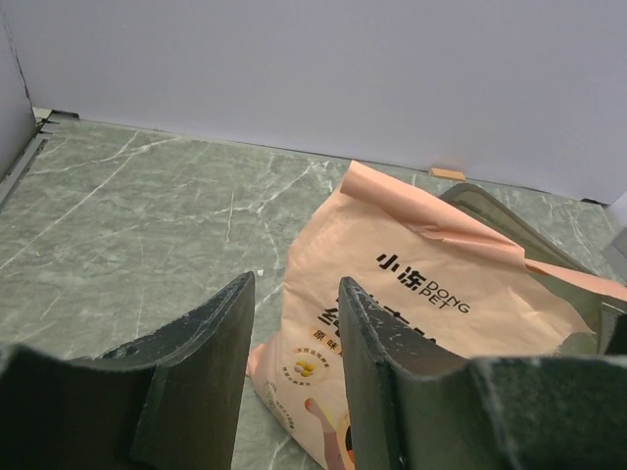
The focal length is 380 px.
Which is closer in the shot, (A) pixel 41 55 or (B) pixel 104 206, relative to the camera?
(B) pixel 104 206

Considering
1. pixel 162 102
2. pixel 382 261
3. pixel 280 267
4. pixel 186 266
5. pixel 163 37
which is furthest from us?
pixel 162 102

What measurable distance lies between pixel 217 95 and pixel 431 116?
37.9 cm

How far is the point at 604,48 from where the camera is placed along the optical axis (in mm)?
618

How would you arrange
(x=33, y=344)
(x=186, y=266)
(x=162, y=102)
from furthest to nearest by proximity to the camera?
1. (x=162, y=102)
2. (x=186, y=266)
3. (x=33, y=344)

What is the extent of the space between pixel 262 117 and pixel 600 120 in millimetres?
641

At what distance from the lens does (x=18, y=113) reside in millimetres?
579

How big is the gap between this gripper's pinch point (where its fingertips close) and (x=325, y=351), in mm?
167

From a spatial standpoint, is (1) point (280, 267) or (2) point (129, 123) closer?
(1) point (280, 267)

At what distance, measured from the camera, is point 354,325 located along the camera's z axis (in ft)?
0.318

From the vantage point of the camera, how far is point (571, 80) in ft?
2.163

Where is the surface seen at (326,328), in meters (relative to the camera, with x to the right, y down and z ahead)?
(0.011, 0.068, 0.288)

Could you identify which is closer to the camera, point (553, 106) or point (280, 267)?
point (280, 267)

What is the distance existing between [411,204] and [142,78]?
54.8cm

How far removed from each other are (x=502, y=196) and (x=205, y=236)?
1.976 feet

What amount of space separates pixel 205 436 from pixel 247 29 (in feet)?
1.950

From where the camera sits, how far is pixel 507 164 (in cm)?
79.7

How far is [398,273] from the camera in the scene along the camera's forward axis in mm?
252

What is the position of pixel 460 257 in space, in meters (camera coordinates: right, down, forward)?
(0.092, 0.012, 0.237)

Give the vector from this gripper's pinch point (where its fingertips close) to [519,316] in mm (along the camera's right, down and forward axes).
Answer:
(137, 32, 90)

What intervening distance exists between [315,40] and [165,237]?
36.7 cm

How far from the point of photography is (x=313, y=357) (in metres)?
0.308

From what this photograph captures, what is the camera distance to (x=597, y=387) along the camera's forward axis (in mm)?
32

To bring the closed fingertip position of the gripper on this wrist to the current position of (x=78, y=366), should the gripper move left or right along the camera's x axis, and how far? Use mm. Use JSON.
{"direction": "left", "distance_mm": 20}

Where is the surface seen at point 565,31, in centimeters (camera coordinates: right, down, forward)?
(39.7, -32.2, 59.4)

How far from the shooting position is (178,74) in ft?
1.967

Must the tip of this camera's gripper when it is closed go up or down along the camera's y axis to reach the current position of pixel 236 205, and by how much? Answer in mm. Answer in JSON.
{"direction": "up", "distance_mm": 67}
